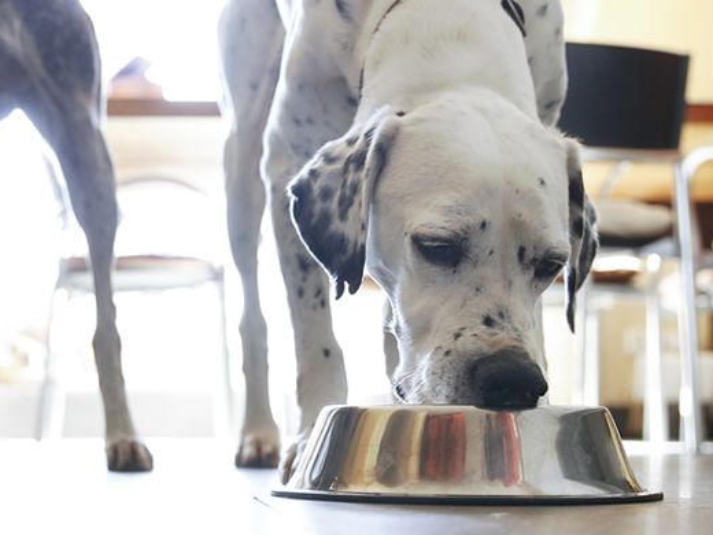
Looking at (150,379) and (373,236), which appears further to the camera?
(150,379)

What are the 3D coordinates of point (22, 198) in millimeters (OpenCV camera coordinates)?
(-1963, -407, 10711)

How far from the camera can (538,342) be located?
2215mm

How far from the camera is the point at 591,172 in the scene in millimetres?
7345

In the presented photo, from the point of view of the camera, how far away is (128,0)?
11731 mm

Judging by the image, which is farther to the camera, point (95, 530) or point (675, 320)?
point (675, 320)

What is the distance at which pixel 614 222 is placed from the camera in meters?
5.98

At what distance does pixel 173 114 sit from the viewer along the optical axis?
6574 mm

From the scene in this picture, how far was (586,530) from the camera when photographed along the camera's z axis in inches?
61.2

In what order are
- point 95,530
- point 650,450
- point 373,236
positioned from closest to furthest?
point 95,530 < point 373,236 < point 650,450

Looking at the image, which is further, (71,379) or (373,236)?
(71,379)

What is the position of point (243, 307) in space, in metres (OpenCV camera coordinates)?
(-0.20, 0.07, 3.32)

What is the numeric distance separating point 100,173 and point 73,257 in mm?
2545

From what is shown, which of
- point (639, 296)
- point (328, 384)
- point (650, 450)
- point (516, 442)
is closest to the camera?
point (516, 442)

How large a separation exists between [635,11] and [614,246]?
15.9ft

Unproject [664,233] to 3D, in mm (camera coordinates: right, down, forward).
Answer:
(999, -111, 6115)

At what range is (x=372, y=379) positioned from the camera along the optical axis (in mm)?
10939

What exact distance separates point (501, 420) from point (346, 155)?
50 cm

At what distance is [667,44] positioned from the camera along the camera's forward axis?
10400 mm

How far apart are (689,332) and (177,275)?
1697 millimetres

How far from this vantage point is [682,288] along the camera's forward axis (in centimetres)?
569

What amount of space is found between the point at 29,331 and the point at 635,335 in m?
3.27

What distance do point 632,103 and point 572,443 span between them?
11.1 feet
